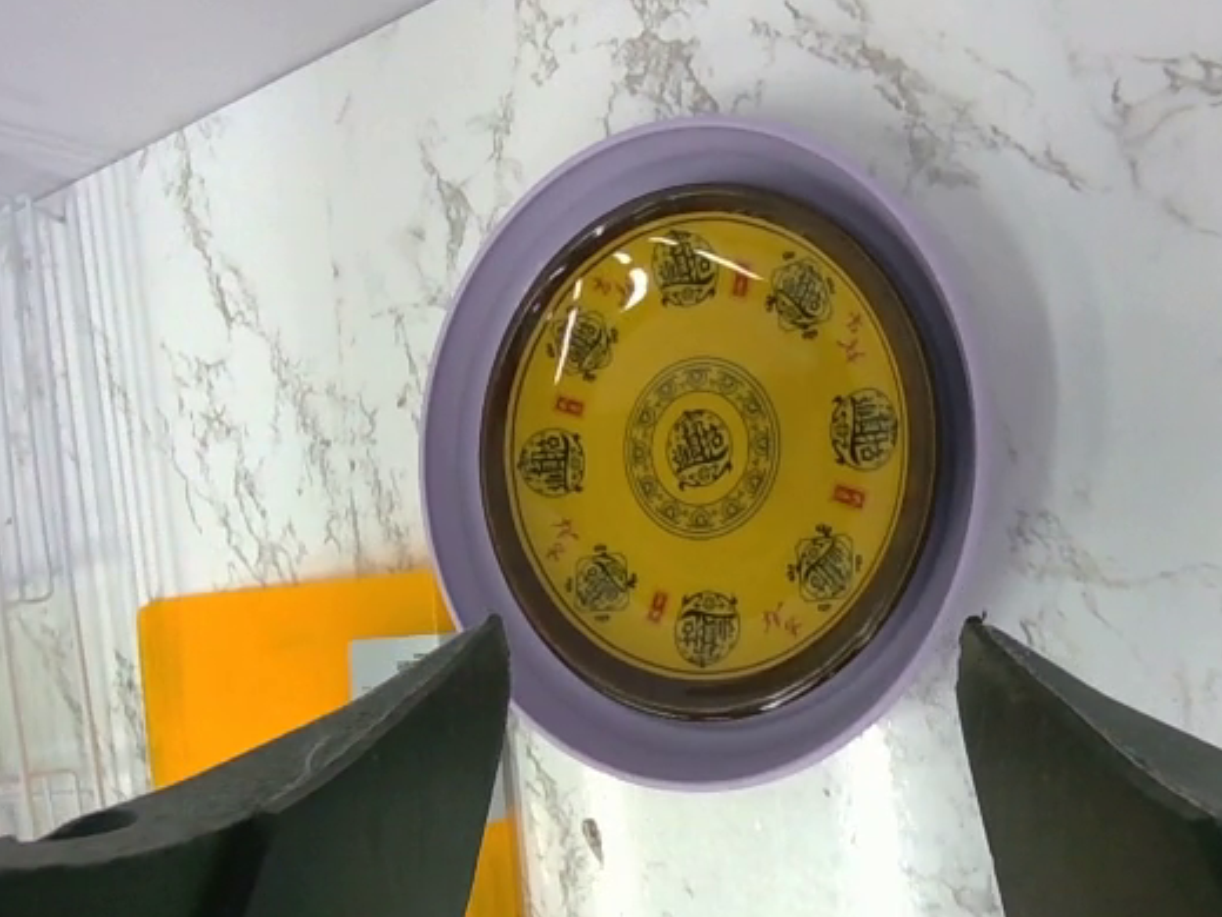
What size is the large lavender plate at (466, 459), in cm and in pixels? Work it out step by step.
Physical span ≈ 19.3 cm
Opposite edges: (702, 123), (702, 788)
Apparent span = 788 - 123 = 665 px
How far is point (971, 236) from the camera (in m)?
0.255
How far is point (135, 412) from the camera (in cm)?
46.0
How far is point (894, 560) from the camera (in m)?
0.243
